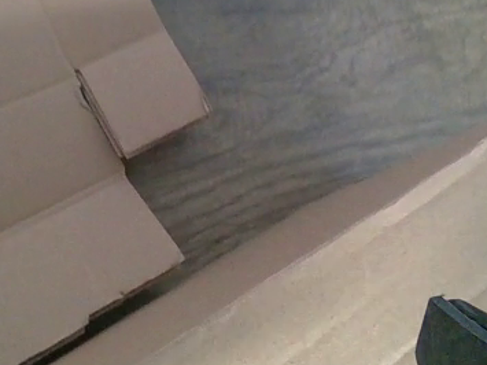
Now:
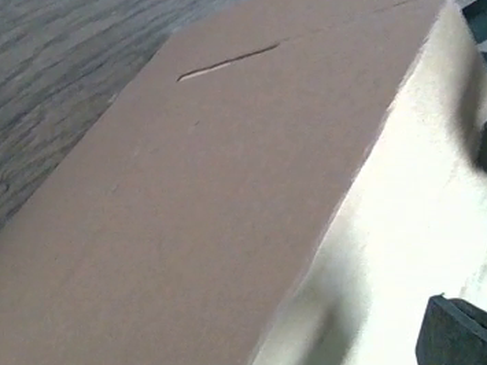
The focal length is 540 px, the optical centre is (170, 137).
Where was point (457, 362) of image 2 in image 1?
on the gripper
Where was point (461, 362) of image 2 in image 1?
on the gripper
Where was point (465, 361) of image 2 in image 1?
on the gripper
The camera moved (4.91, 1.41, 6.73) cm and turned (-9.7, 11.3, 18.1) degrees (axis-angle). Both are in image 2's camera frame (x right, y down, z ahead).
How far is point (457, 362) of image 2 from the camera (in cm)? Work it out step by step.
Same point in image 1: it moves with the camera, so can't triangulate
Depth by eye ≈ 8.3 cm
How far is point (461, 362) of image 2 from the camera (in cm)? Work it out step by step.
Same point in image 1: it moves with the camera, so can't triangulate
Depth by eye ≈ 8.1 cm
